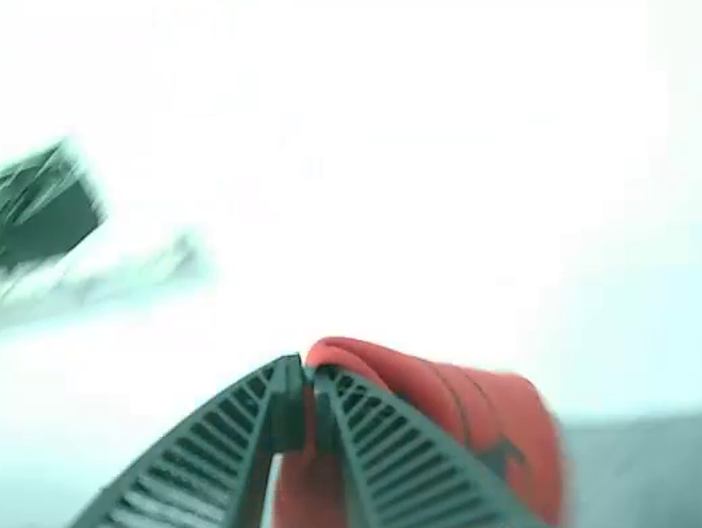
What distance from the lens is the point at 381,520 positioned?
0.085 m

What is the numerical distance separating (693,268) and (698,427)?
0.127 m

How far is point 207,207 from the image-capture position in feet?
1.692

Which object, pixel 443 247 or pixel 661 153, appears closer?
pixel 661 153

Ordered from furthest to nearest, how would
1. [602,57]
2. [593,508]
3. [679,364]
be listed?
1. [679,364]
2. [593,508]
3. [602,57]

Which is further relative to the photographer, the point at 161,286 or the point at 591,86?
the point at 161,286

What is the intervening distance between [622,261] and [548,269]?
0.182 ft

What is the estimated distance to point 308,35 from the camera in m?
0.433

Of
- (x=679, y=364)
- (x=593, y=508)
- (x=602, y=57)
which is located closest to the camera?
(x=602, y=57)

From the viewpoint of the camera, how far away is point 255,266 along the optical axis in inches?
21.19

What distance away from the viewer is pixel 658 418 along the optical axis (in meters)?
0.504

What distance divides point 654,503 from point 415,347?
8.61 inches

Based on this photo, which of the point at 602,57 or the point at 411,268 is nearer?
the point at 602,57

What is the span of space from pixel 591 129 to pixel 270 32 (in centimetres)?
23.9

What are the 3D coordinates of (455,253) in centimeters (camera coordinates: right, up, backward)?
(8.7, 0.9, -50.3)

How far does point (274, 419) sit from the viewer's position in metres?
0.117

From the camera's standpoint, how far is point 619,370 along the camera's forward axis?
536 millimetres

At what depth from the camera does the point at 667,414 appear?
0.506m

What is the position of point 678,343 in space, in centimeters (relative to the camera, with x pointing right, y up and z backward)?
(27.4, -6.6, -51.3)

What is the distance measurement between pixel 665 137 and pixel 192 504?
0.438 meters

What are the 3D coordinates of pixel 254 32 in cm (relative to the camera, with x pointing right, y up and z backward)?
(-7.0, 16.6, -43.7)

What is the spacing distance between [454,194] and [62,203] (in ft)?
1.126

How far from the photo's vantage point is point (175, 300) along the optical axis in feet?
1.874
